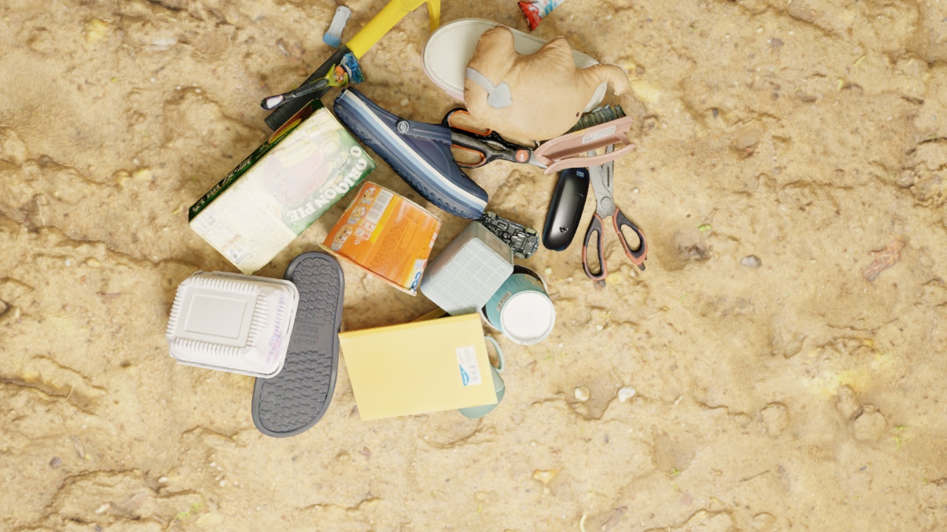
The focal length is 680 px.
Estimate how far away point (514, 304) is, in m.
0.940
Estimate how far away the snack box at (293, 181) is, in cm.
92.7
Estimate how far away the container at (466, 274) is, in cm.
97.4
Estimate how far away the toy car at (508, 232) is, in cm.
101.5
